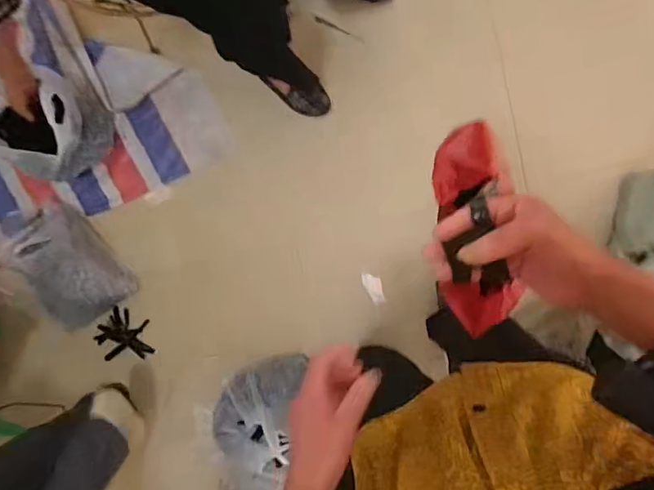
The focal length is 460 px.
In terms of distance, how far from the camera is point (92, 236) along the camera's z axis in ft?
4.238

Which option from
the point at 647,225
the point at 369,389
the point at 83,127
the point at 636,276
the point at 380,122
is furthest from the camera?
the point at 380,122

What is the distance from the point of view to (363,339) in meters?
1.307

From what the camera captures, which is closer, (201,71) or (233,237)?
(201,71)

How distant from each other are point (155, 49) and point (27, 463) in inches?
39.79

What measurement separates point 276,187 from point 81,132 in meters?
0.484

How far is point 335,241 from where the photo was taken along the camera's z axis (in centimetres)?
134.4

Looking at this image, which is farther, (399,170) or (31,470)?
(399,170)

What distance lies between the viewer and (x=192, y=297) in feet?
4.501

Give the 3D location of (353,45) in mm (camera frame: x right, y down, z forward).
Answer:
(70, -518, 1202)

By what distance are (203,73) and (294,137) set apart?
0.276m

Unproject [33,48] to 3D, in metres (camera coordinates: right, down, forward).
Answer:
(-0.719, -0.484, 1.203)

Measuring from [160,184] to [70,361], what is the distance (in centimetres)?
53.2

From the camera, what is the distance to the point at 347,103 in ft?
4.123

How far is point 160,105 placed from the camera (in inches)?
48.73

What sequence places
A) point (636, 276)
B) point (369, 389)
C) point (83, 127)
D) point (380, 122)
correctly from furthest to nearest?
1. point (380, 122)
2. point (83, 127)
3. point (369, 389)
4. point (636, 276)

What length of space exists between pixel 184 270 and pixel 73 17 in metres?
0.709

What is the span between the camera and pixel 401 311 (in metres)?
1.323

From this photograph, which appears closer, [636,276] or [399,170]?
[636,276]

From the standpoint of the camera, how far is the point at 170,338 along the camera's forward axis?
1413mm

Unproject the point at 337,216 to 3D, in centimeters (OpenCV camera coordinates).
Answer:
(3.1, -8.3, 133.4)

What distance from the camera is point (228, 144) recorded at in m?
1.261

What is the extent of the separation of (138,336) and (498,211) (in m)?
1.229
